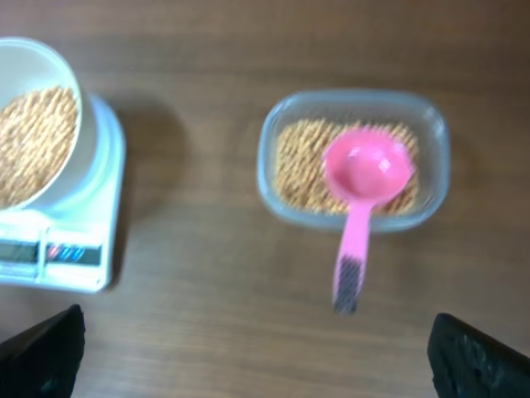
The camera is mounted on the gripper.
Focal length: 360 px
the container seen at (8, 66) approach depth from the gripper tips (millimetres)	305
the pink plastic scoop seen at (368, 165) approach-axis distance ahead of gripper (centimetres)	24.4
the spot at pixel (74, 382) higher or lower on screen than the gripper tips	lower
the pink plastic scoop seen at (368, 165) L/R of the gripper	right
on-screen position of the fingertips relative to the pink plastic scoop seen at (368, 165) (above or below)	below
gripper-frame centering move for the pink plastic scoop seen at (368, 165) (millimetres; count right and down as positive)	101, 39
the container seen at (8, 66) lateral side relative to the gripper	left
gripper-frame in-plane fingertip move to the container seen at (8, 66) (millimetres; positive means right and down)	-253, -44
